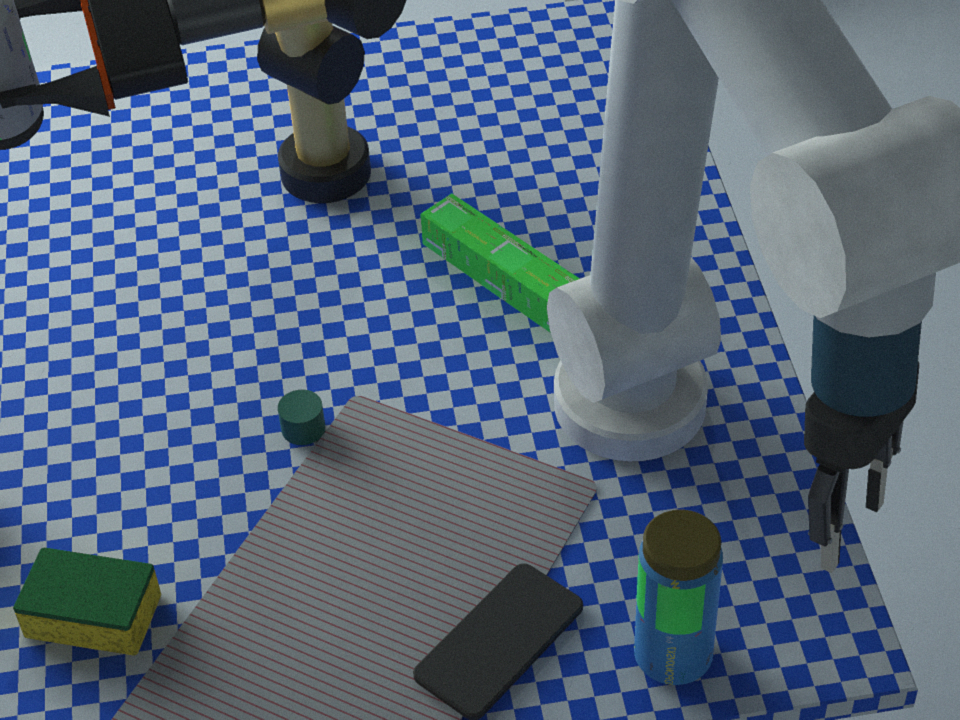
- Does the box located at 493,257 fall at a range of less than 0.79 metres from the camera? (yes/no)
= No
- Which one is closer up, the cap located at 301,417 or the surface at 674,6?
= surface at 674,6
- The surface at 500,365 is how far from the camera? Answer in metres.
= 1.63
